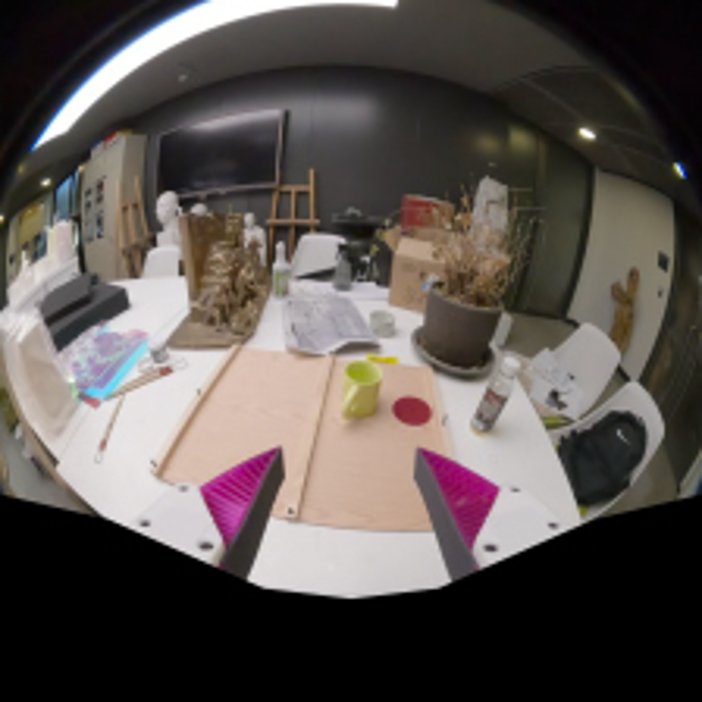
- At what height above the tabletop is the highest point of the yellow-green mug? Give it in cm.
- It reaches 9.7 cm.
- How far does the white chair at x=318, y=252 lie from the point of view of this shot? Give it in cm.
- That's 197.5 cm.
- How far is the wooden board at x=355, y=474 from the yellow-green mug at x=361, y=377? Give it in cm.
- The distance is about 22.0 cm.
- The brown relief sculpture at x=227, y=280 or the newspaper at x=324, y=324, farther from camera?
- The more distant is the newspaper.
